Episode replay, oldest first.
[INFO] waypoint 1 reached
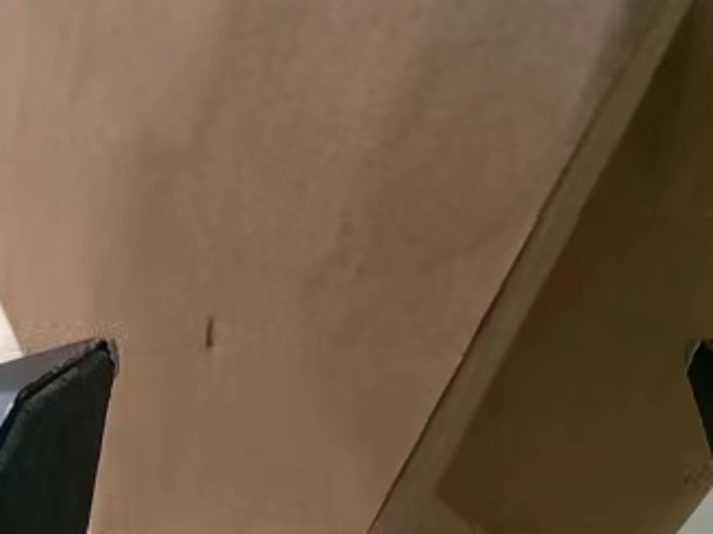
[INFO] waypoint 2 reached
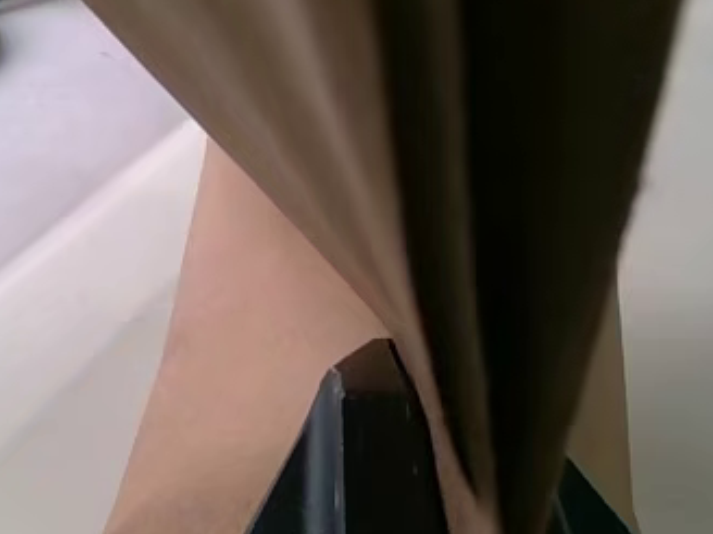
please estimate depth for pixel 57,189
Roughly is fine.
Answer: Roughly 31 cm
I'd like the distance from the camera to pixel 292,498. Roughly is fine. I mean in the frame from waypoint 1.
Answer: Roughly 11 cm
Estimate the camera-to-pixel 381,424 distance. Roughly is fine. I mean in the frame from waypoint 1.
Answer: Roughly 10 cm
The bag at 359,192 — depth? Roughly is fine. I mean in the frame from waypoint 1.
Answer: Roughly 10 cm
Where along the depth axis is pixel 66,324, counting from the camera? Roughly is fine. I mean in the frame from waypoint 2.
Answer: Roughly 25 cm
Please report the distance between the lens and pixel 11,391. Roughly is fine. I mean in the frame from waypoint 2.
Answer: Roughly 23 cm
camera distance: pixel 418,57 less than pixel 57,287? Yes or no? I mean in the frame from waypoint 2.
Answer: Yes
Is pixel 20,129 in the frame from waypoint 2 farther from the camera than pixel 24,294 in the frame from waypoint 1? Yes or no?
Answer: Yes
